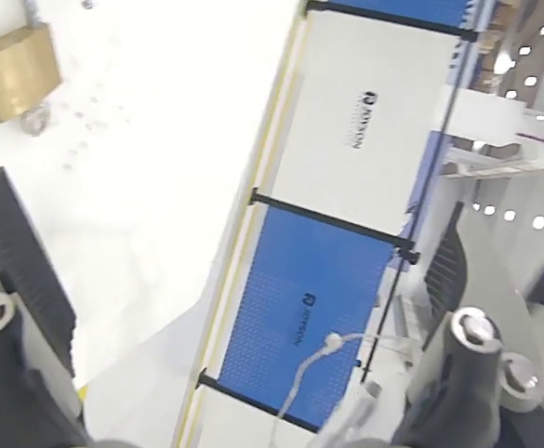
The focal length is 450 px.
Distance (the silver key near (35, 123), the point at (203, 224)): 1.2 ft.
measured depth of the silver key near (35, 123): 0.8 ft.
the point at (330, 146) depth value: 10.4 ft.
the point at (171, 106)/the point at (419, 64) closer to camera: The point at (171, 106).
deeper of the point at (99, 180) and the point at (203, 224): The point at (203, 224).
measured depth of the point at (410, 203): 10.1 ft.
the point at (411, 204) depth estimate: 10.1 ft.
